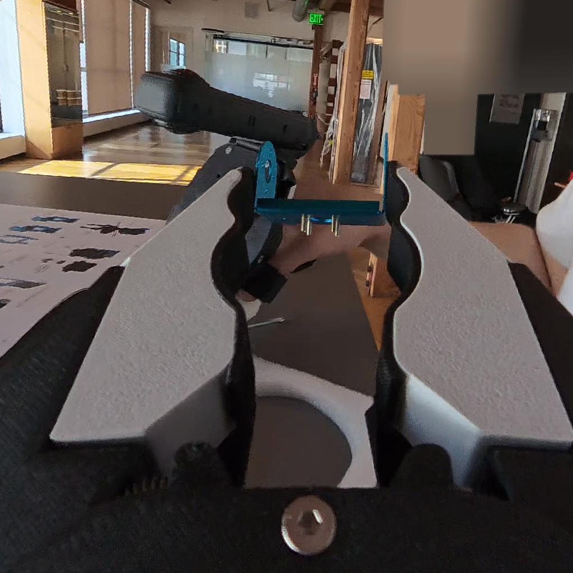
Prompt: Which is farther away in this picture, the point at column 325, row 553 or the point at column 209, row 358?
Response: The point at column 209, row 358.

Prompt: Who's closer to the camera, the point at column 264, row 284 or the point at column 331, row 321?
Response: The point at column 264, row 284.

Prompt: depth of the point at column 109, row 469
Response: 7 centimetres.

